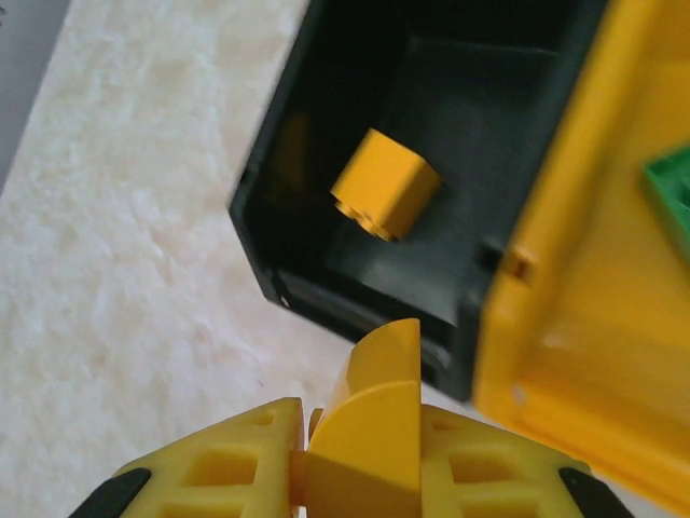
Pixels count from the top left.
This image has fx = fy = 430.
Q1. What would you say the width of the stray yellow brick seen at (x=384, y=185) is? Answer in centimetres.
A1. 4 cm

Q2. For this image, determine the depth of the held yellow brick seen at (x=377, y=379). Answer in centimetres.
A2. 7 cm

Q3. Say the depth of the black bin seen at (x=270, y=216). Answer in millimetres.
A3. 201 mm

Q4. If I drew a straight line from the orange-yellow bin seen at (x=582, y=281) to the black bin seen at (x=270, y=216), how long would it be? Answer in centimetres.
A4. 14 cm

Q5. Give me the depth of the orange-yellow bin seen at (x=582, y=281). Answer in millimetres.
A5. 183 mm

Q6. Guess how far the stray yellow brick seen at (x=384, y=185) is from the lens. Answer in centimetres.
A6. 20 cm

